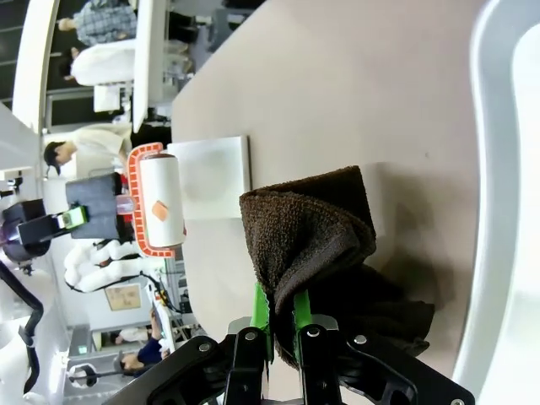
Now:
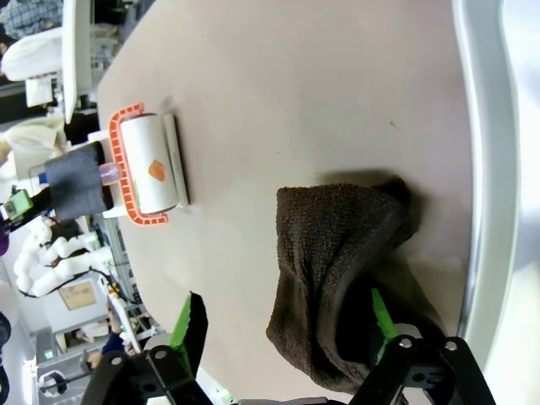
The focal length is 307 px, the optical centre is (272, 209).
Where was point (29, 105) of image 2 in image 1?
[96, 110]
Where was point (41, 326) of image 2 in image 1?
[80, 322]
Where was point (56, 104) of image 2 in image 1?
[122, 112]
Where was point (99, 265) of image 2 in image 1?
[151, 271]
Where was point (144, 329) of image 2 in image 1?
[184, 338]
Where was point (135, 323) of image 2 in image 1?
[175, 333]
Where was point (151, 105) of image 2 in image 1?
[225, 124]
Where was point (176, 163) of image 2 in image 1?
[245, 177]
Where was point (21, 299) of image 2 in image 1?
[65, 292]
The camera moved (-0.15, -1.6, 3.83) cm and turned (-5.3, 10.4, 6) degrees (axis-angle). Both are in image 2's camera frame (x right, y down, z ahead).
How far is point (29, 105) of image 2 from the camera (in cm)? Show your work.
Match in image 1: (96, 110)
Lens distortion: too large to triangulate
Depth ≈ 294.3 cm
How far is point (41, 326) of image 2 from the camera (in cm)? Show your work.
Match in image 1: (80, 322)
Lens distortion: too large to triangulate
Depth ≈ 385.7 cm
